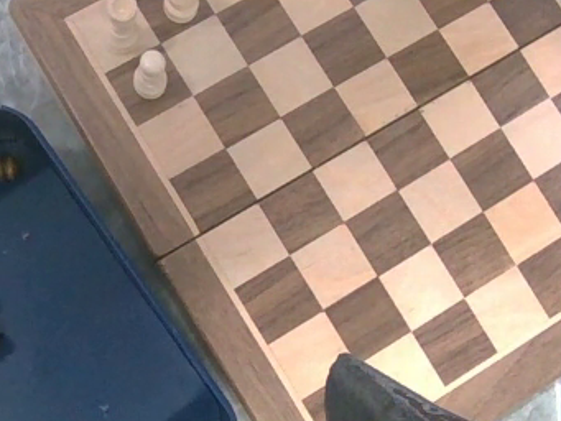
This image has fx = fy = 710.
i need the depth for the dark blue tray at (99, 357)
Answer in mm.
I'd estimate 328 millimetres.

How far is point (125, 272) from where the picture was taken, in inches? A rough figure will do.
Somewhere near 13 inches.

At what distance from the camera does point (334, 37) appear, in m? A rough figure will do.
That's 0.36 metres.

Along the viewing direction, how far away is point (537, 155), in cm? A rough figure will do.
The depth is 37 centimetres.

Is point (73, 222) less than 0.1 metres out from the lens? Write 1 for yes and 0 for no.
0

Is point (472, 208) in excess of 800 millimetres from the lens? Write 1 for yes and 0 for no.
0

